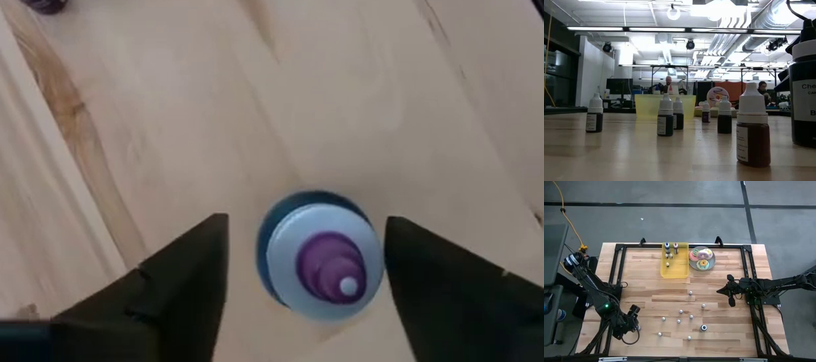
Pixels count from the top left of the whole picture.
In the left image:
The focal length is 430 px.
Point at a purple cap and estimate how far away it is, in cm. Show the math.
Pixel: (322, 257)
Opposite edges: (296, 268), (364, 268)
Apparent size = 364 − 296 = 68 px
Physical size ≈ 1.5 cm
Depth = focal length × physical size / apparent size = 430 × 1.5 / 68 = 9.5 cm
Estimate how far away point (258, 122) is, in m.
0.197
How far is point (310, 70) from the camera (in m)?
0.199
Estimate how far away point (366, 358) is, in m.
0.188
